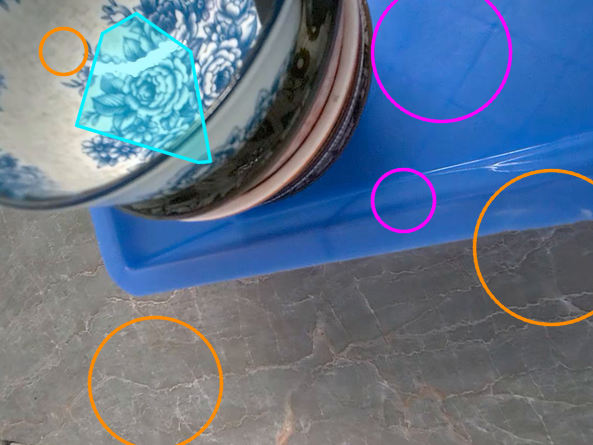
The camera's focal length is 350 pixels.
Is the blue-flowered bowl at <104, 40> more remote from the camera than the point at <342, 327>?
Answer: Nope.
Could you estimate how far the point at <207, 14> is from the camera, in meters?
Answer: Approximately 0.129 m.
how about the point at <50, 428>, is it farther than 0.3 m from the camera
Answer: Yep.
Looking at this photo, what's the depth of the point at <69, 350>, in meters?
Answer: Approximately 0.346 m.
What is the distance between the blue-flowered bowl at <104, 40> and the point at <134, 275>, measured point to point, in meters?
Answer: Approximately 0.090 m.
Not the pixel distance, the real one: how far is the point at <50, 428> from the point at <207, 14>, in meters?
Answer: Approximately 0.437 m.
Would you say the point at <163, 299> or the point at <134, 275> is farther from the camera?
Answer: The point at <163, 299>.
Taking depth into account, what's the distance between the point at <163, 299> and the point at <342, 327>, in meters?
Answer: Approximately 0.148 m.
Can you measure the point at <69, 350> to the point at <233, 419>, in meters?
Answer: Approximately 0.185 m.
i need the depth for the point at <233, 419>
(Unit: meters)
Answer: Approximately 0.280 m.
